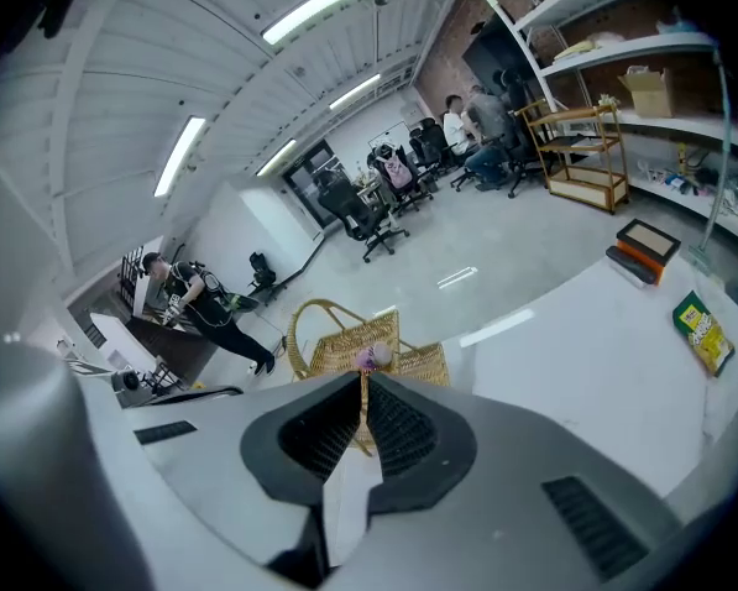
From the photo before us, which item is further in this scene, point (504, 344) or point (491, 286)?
point (491, 286)

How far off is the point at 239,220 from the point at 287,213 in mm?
1368

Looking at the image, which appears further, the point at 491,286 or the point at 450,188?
the point at 450,188

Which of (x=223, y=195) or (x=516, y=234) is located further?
(x=223, y=195)

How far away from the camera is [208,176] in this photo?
2.42 meters

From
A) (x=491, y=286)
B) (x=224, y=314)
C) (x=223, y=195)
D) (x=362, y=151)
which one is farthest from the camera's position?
(x=362, y=151)

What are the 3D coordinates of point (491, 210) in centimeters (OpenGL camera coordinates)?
(120.7, 80.9, -153.7)

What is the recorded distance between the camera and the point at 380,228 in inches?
89.95

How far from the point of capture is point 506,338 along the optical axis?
0.38 meters

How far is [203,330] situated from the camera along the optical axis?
136.0 centimetres

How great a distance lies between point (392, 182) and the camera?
243.9 cm

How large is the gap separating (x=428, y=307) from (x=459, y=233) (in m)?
0.89

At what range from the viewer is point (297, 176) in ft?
14.57

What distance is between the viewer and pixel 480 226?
1.49 metres

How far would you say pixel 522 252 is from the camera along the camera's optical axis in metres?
1.02

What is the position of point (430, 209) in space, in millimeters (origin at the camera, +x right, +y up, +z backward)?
(886, 1211, -2427)

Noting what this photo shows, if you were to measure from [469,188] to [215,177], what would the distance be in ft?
15.06

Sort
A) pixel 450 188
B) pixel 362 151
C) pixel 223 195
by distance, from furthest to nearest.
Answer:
pixel 362 151, pixel 223 195, pixel 450 188

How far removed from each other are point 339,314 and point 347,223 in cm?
104.2

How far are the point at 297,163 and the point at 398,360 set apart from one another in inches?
228.66

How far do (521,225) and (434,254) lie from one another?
0.76m

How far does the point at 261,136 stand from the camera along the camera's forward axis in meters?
2.62

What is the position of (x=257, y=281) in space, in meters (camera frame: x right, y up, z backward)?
(-2.499, 0.289, -3.824)
